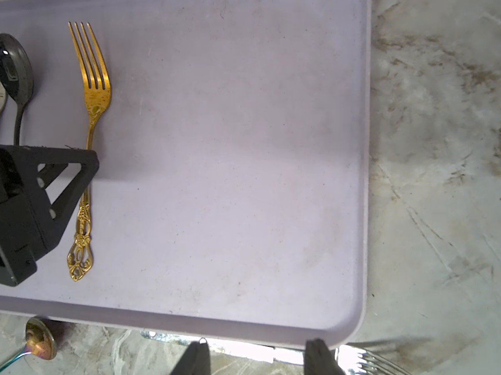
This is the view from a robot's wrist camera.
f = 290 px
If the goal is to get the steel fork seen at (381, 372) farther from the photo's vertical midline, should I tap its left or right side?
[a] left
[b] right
a
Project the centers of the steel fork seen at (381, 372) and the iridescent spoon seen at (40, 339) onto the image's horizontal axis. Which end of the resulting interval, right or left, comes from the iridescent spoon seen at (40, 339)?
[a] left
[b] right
a
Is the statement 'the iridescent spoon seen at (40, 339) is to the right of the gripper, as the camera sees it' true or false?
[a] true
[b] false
b
